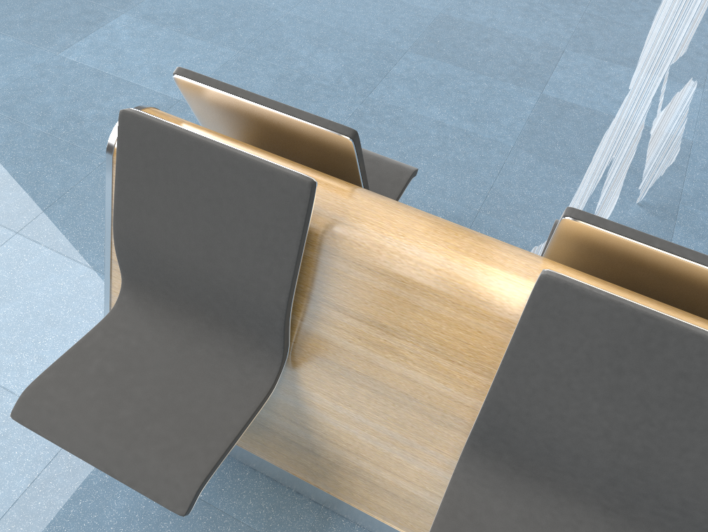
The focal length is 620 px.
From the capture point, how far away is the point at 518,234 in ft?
8.08

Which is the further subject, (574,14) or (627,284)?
(574,14)

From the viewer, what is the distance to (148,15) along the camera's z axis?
3380 mm

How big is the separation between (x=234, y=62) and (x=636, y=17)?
2.41 meters

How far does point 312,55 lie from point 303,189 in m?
2.17

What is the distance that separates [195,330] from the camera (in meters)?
1.59

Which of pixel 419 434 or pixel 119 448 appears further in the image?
pixel 419 434

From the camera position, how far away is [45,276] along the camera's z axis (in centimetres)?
218

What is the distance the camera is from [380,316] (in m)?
1.39

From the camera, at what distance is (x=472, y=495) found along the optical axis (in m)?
1.38

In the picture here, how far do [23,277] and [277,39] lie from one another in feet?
6.03

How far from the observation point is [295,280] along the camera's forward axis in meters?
1.38

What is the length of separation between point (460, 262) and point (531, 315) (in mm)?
193

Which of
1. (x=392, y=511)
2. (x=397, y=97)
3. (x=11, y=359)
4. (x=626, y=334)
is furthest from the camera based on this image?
(x=397, y=97)

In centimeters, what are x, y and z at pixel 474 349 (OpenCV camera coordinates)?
(26, 18, 133)

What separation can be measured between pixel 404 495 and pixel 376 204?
2.47ft

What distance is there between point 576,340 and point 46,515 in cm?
143

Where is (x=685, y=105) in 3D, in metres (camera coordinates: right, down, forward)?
(1.18, -0.57, 2.22)

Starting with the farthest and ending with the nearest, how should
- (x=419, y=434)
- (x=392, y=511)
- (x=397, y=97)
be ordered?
1. (x=397, y=97)
2. (x=392, y=511)
3. (x=419, y=434)

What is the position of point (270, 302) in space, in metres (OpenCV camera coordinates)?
(-0.19, 0.08, 1.41)

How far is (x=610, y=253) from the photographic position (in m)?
1.30

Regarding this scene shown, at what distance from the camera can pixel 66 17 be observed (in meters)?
3.32
